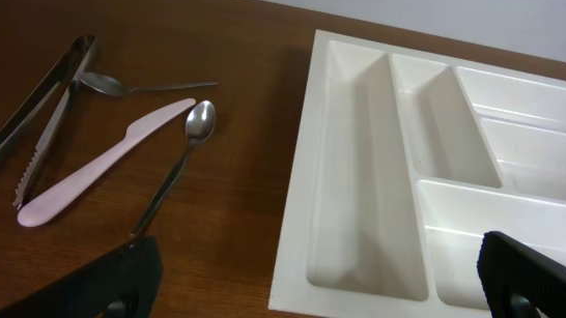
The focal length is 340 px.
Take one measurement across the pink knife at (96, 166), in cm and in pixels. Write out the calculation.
True size ≈ 16.2 cm
Opposite edges: (22, 224), (184, 99)
Apparent size = √((184 − 22)² + (224 − 99)²) = 205 px
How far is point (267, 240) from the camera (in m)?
0.250
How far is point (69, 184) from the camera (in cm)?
24.6
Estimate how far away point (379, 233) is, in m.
0.269
